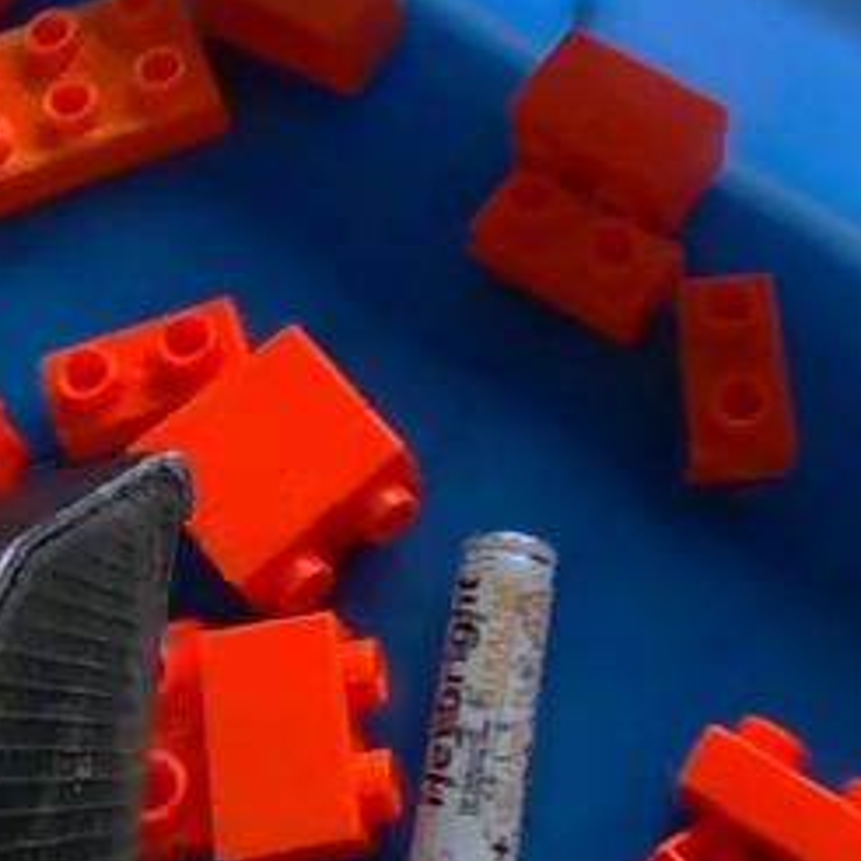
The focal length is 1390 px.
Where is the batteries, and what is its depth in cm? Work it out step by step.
Pixel: (484, 708)
Edge pixels: (436, 702), (537, 718)
Size in pixels = sqrt((537 - 436)^2 + (718 - 702)^2) = 102 px
Actual size ≈ 1.3 cm
Depth = focal length * actual size / size in pixels = 1390 * 1.3 / 102 = 17.7 cm
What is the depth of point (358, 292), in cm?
21.5
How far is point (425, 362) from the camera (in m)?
0.21
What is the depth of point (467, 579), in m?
0.18
